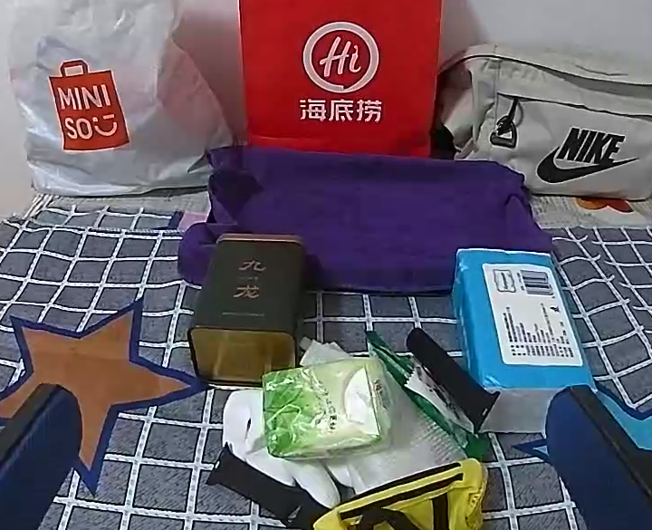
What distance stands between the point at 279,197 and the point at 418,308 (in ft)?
0.739

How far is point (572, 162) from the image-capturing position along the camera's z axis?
0.638 m

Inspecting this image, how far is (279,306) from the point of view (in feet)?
1.338

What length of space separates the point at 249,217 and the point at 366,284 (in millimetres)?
169

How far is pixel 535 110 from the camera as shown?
0.622 metres

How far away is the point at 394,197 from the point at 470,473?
392mm

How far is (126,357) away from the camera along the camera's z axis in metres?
0.440

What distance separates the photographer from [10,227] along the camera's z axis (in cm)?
55.8

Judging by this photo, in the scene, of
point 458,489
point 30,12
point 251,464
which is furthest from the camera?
point 30,12

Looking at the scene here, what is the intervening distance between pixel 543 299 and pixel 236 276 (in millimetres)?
247

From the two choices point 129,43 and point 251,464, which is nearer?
point 251,464

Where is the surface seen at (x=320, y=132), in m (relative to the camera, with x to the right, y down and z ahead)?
(-0.007, -0.158, 0.654)

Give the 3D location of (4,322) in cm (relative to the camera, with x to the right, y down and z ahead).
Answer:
(-29.5, 5.7, 45.0)

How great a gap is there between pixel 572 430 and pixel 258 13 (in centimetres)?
57.4

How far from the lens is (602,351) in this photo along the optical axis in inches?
18.10

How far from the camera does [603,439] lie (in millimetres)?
87

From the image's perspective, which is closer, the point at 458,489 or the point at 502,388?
the point at 458,489

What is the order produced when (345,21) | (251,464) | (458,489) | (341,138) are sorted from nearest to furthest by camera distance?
(458,489) < (251,464) < (345,21) < (341,138)

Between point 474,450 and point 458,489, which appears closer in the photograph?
point 458,489

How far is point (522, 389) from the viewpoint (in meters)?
0.361

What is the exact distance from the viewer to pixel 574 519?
0.329 m

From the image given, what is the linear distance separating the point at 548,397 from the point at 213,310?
0.821 feet

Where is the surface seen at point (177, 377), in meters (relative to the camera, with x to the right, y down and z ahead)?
(-0.117, 0.091, 0.428)
